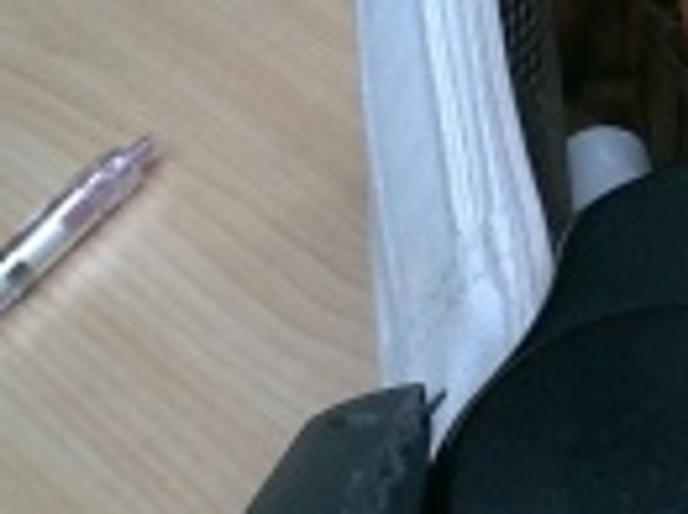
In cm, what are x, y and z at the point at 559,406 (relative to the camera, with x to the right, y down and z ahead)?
(1.7, 1.2, 9.1)

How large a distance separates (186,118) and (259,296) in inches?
3.19

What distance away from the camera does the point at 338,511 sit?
7.7cm

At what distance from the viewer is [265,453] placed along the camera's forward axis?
0.893 ft

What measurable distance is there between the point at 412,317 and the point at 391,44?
0.052 metres

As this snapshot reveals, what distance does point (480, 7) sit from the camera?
0.565ft

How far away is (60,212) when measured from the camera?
335 mm

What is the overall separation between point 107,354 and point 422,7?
0.522 ft

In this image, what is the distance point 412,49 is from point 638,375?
0.095 meters

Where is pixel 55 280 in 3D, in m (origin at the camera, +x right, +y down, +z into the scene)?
(-0.074, 0.008, 0.332)

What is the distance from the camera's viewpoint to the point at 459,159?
154 millimetres

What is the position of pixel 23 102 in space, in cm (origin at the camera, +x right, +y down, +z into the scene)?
(-9.4, -4.6, 39.1)

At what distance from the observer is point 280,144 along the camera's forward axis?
34.6cm

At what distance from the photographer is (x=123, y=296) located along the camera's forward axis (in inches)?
12.61

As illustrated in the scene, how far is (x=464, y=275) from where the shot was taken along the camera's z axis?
0.142m

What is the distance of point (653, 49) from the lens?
26.6 centimetres

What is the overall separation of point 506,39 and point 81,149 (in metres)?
0.217
